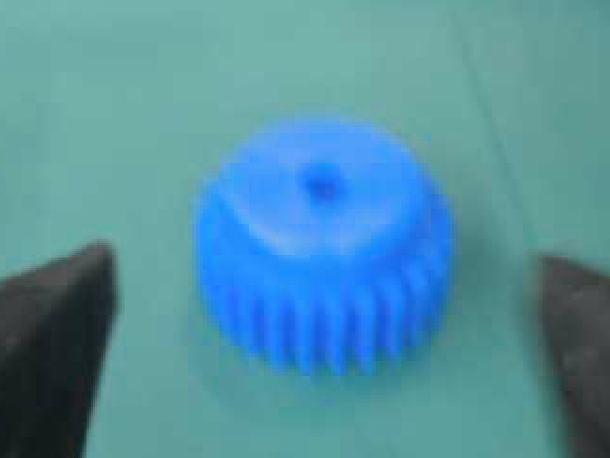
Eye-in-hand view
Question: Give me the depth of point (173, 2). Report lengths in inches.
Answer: 20 inches

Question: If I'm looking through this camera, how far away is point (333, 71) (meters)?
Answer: 0.48 meters

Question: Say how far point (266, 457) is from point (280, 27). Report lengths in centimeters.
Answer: 20 centimeters

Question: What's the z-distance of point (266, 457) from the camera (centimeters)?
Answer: 35 centimeters

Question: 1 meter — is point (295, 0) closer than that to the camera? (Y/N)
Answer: Y

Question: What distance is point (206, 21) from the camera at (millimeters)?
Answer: 498 millimeters

